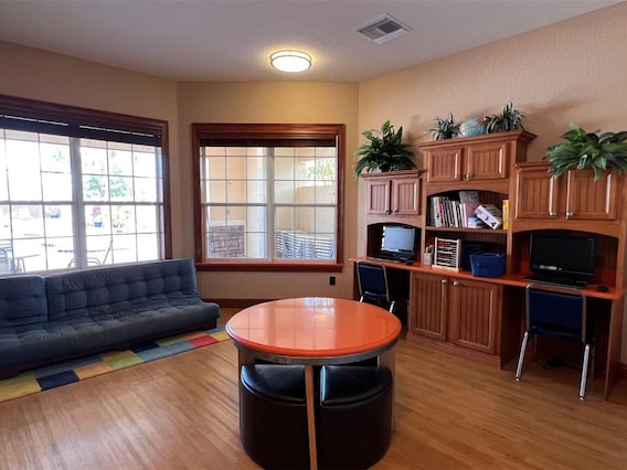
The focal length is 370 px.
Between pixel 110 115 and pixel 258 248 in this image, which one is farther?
pixel 258 248

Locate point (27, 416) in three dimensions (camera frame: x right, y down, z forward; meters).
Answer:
(-1.85, 1.18, 2.49)

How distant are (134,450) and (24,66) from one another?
371cm

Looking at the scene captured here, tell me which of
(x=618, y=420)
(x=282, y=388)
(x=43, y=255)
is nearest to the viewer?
(x=282, y=388)

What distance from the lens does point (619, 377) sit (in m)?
2.88

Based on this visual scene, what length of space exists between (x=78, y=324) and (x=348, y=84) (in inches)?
153

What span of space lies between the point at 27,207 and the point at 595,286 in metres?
5.16

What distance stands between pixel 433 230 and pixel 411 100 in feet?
4.97

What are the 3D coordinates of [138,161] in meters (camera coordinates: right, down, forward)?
(-2.09, -0.88, 4.55)

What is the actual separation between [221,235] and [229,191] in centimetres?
59

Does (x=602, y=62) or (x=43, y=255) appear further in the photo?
(x=43, y=255)

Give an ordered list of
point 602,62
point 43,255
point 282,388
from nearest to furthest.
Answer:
point 282,388
point 602,62
point 43,255

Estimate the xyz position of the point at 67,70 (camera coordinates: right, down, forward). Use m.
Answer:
(-2.54, -1.71, 3.95)

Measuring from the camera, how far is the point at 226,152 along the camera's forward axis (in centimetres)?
487

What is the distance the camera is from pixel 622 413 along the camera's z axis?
2.41 metres

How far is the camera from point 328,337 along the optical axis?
2.05 meters

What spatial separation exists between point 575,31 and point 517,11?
0.54 metres

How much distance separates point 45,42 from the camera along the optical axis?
11.9 feet

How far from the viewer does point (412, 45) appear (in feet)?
11.6

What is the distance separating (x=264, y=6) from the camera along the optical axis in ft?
9.46

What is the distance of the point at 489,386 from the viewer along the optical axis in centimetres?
280

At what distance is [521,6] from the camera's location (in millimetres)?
2819

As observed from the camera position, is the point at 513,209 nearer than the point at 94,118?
Yes
